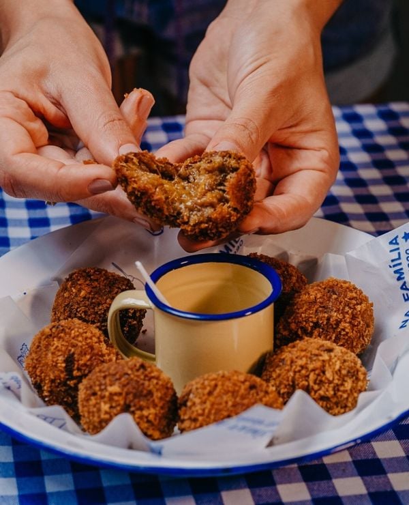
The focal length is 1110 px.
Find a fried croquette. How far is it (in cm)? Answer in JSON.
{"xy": [191, 190], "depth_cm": 51.9}
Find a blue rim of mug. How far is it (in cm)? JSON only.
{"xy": [216, 259], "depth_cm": 53.4}
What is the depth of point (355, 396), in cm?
48.2
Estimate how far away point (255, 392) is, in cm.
46.4
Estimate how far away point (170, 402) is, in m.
0.47
